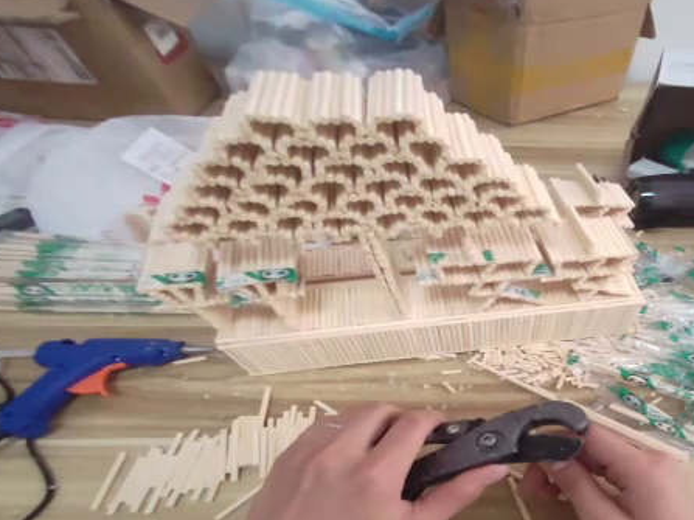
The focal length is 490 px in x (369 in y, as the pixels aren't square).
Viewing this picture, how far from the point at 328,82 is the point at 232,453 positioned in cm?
31.3

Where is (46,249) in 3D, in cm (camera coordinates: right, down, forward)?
(-26.0, 0.1, 58.7)

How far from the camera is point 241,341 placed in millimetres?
403

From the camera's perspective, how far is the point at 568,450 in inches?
8.98

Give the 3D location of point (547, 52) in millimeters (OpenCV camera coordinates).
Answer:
(270, -358, 717)

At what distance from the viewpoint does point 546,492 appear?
25.3 centimetres

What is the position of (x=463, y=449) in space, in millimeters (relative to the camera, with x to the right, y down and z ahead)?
(60, 142, 257)

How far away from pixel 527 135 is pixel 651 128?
7.05 inches

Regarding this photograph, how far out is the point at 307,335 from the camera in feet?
1.299

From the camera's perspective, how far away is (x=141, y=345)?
1.529ft

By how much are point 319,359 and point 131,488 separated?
17.1 centimetres

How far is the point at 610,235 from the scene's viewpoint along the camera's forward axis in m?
0.325

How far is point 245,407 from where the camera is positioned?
16.14 inches

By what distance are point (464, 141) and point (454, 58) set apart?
671 mm

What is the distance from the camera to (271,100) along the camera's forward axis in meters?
0.261

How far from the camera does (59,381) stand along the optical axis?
453 mm

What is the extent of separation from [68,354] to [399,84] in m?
0.381
